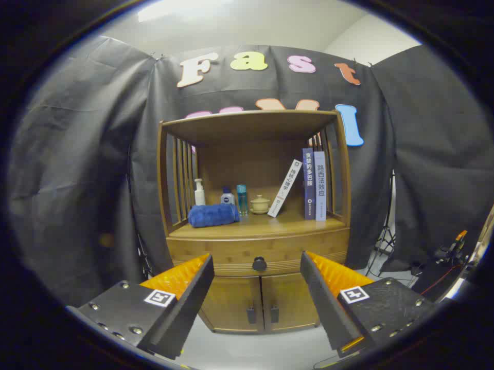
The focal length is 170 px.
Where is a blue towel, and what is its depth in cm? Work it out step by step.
Position in the image: (214, 215)
Opposite edges: (188, 216), (238, 213)
Size in the image = sqrt((238 - 188)^2 + (216 - 213)^2) = 50 px
True size ≈ 17.0 cm
Distance = focal length * true size / size in the image = 170 * 17.0 / 50 = 57.8 cm
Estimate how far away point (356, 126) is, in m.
0.819
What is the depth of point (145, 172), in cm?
71.9
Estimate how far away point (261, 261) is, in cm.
41.3
